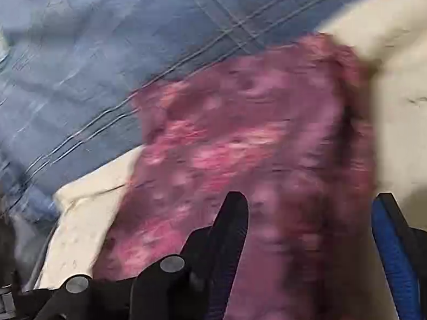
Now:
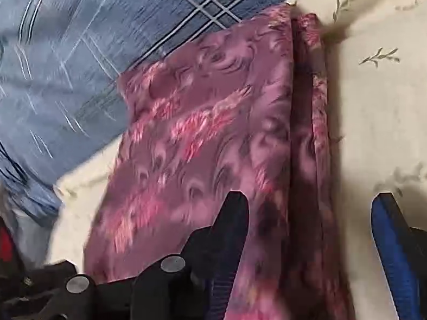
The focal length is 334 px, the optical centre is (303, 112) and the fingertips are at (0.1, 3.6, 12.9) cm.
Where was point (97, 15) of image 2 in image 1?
[118, 25]
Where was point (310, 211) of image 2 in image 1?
[348, 253]
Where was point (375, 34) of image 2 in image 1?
[417, 73]
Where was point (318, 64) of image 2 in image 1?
[360, 103]
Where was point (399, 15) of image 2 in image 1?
out of view
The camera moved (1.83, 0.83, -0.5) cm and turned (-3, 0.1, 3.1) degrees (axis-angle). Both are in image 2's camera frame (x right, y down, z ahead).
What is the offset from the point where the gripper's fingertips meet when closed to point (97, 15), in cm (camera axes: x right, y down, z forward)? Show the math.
Same point in image 1: (118, 25)
Lens distortion: too large to triangulate
Estimated depth ≈ 23.1 cm
Right of the camera ≈ -17.2 cm
Down from the camera ≈ -8.1 cm
Offset = (right, down, depth) - fingertips = (-17.2, -8.1, 23.1) - (0.1, 3.6, 12.9) = (-17.3, -11.7, 10.2) cm
Between the fingers? no
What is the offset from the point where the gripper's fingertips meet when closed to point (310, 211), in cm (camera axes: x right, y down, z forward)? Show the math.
Same point in image 1: (348, 253)
Lens distortion: too large to triangulate
Estimated depth ≈ 13.0 cm
Right of the camera = (x - centre x) · depth / focal length = (310 - 303) · 13.0 / 334 = 0.3 cm
Down from the camera = (y - centre y) · depth / focal length = (211 - 112) · 13.0 / 334 = 3.9 cm
Offset = (right, down, depth) - fingertips = (0.3, 3.9, 13.0) - (0.1, 3.6, 12.9) = (0.2, 0.3, 0.1) cm
Between the fingers? yes
